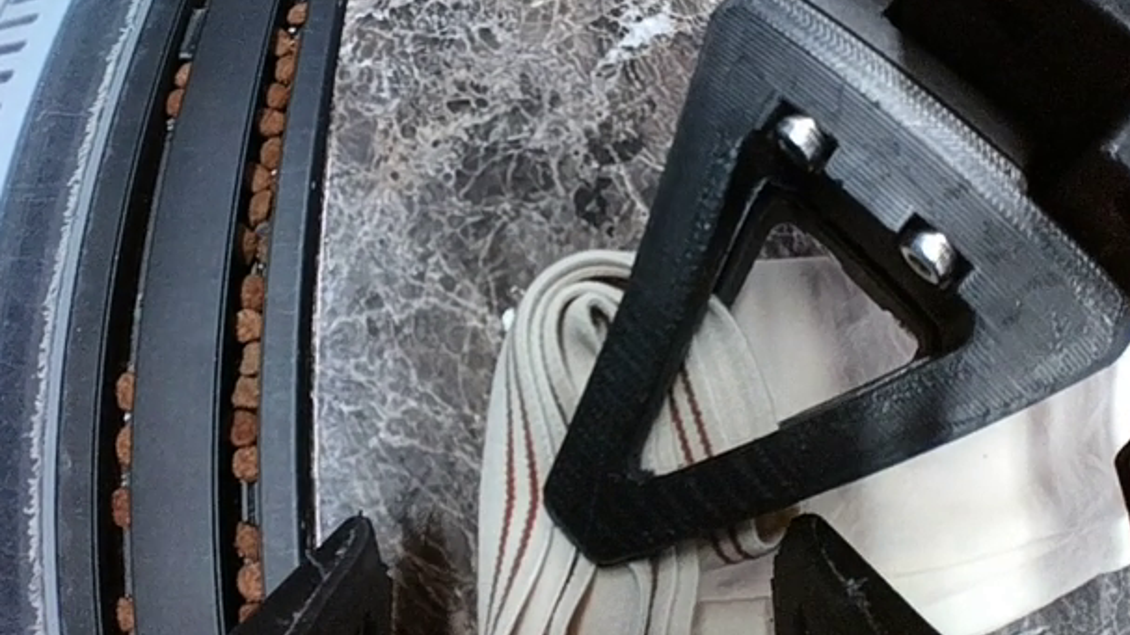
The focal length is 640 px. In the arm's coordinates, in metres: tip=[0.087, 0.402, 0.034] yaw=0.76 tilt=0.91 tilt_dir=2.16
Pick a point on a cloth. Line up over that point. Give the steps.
Cloth: pixel (998, 520)
Going straight down, the gripper lands at: (580, 582)
Offset right in the picture ~ 0.105 m
Offset up in the picture ~ 0.002 m
Picture right, in the arm's axes = (cos(yaw), sin(yaw)) = (cos(0.76), sin(0.76)) = (0.725, 0.689)
Picture up, in the arm's axes = (-sin(yaw), cos(yaw)) = (-0.689, 0.725)
Move = offset right * picture right + offset up * picture up = 0.105 * (0.725, 0.689) + 0.002 * (-0.689, 0.725) = (0.075, 0.074) m
New position = tip + move = (0.087, 0.402) + (0.075, 0.074) = (0.162, 0.476) m
Length of the move = sqrt(0.075**2 + 0.074**2) = 0.105 m
Lined up before the move (within 0.02 m)? 0.105 >= 0.02, so no
